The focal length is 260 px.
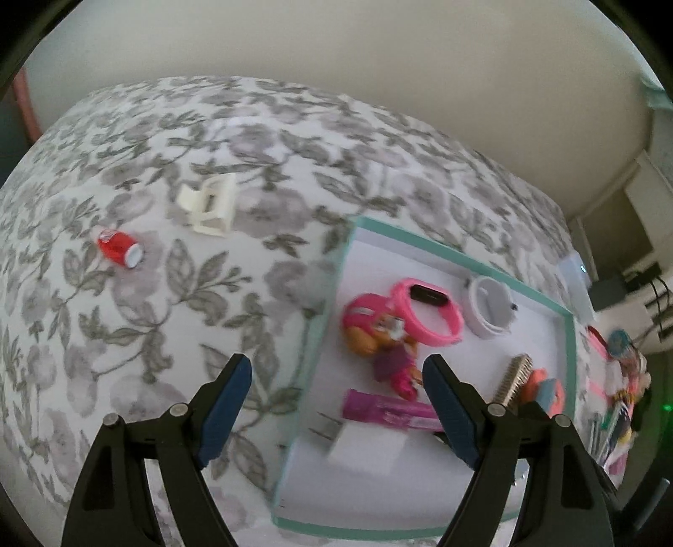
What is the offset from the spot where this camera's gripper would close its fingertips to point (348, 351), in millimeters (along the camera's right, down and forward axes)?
(10, 11, 54)

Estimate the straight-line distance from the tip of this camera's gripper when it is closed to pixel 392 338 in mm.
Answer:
49

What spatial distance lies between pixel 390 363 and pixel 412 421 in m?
0.040

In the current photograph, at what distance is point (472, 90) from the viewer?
0.295 metres

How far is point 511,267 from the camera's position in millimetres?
260

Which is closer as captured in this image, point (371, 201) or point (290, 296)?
point (290, 296)

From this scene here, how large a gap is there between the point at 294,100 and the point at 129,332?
372 millimetres

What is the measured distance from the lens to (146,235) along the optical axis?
19.0 centimetres

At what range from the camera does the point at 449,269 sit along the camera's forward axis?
224 millimetres

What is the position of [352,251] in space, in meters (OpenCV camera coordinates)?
(0.014, -0.032, 0.218)

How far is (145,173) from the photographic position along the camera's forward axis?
8.53 inches

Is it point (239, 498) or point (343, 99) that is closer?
point (239, 498)

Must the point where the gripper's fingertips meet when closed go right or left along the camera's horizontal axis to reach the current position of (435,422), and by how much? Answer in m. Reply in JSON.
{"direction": "right", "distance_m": 0.063}

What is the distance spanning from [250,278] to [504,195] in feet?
1.232

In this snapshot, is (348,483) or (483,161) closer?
(348,483)

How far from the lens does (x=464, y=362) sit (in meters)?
0.198

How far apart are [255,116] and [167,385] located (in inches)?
12.99

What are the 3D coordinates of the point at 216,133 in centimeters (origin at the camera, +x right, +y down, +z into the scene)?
(-14.9, -19.6, 25.7)

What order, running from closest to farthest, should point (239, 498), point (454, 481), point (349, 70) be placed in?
point (239, 498) < point (454, 481) < point (349, 70)

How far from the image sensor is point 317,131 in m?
0.285

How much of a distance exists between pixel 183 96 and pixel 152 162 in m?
0.196

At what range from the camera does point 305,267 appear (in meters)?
0.208

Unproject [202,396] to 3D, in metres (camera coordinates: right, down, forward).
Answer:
(-0.047, 0.038, 0.076)

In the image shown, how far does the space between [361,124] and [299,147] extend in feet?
0.370

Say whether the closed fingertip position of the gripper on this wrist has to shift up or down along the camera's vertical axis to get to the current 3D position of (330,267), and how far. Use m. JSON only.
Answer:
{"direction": "up", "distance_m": 0.053}

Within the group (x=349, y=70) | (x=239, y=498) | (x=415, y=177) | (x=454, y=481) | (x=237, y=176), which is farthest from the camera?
(x=349, y=70)

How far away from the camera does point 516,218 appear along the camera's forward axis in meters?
0.300
